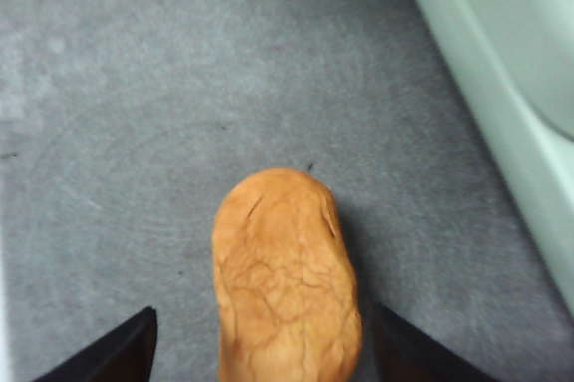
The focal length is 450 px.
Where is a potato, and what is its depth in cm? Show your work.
Position in the image: (282, 270)
Edge pixels: (218, 306), (356, 299)
Apparent size = √((356 - 218)² + (306 - 299)²) = 138 px
Physical size ≈ 4.4 cm
Distance = focal length · physical size / apparent size = 450 · 4.4 / 138 = 14.3 cm
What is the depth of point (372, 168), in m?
0.20
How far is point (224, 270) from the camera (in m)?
0.15
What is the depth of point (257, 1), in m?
0.24
